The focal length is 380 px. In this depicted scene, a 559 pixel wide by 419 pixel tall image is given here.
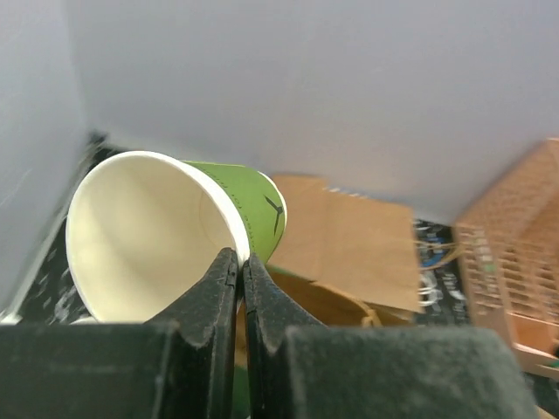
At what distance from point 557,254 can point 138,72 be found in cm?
90.4

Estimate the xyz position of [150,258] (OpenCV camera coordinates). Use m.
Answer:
(-0.066, 0.025, 0.187)

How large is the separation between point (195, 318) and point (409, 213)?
80.3cm

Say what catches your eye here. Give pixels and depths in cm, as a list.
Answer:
- green cup [145,227]: 18.3 cm

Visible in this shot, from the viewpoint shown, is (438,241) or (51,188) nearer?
(51,188)

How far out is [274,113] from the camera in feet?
2.332

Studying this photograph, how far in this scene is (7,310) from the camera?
54.4cm

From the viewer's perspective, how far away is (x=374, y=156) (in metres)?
0.774

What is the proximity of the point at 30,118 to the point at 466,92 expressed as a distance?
2.273 ft

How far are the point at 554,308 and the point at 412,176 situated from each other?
355 mm

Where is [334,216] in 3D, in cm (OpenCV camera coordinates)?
(11.0, 1.6, 78.7)

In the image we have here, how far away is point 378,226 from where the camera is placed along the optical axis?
0.791 metres

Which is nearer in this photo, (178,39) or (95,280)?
(95,280)

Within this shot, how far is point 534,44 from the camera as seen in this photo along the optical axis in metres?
0.586

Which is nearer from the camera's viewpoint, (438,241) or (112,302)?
(112,302)

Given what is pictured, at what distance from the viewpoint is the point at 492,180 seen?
802 mm

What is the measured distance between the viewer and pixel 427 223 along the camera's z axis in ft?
2.913

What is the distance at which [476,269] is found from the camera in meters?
0.814
